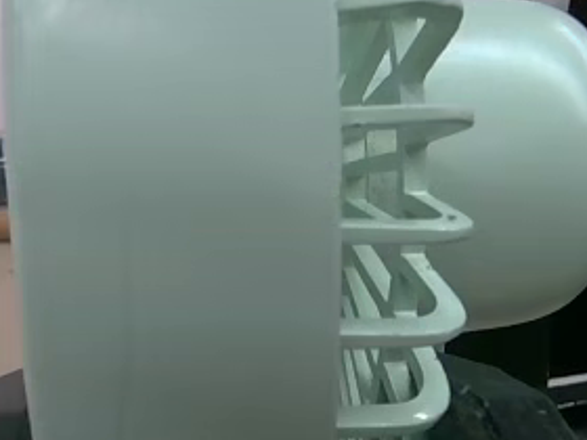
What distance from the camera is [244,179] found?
6.2cm

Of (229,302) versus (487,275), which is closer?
(229,302)

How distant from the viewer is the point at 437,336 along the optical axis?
75 millimetres

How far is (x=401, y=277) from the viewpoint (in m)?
0.080

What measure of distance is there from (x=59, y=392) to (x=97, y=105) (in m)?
0.022

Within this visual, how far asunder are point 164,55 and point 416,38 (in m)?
0.027

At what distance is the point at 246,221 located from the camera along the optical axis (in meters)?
0.062

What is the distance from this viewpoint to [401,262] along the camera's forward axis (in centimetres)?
8.1

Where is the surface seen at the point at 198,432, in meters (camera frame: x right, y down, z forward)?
(-0.007, 0.016, 0.063)

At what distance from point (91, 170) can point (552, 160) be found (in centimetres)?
7.8

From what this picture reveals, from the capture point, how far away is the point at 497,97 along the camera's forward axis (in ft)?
0.397

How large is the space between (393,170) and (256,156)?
25 mm

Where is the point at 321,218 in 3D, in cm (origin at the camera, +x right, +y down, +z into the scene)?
(0.2, 0.0, 6.3)

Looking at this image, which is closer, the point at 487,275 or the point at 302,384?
the point at 302,384

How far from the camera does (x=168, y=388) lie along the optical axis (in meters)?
0.062

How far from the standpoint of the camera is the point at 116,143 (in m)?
0.061

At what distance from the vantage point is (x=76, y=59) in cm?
6.1

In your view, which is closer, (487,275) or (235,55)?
(235,55)

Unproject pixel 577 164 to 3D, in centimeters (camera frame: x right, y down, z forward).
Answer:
(3.8, -0.7, 12.0)

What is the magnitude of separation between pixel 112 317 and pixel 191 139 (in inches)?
0.57
